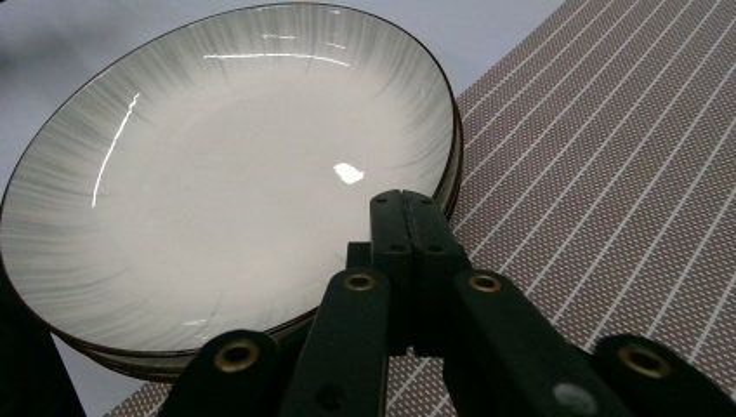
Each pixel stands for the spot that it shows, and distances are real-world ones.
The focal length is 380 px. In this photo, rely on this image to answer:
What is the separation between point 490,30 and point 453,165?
154 millimetres

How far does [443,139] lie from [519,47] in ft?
0.366

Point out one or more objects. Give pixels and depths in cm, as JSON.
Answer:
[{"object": "plates", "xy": [217, 174], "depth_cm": 19.7}]

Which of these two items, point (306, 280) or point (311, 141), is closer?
point (306, 280)

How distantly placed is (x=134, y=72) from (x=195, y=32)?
1.54 inches

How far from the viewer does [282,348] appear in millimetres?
62

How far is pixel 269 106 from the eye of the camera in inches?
8.38

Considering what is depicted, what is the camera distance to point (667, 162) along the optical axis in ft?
0.544

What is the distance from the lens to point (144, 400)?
144 millimetres

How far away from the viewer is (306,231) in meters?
0.168

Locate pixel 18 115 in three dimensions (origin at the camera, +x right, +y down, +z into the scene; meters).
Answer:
(-0.245, -0.065, 0.263)

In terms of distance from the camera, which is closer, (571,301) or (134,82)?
(571,301)

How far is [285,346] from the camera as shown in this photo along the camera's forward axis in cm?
6.3

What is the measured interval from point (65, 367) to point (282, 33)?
19.0cm

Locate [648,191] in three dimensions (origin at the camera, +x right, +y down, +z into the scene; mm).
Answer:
(120, -7, 160)

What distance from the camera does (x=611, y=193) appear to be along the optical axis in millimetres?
162

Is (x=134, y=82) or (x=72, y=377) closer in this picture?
(x=72, y=377)

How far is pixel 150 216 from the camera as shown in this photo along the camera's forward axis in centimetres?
18.6
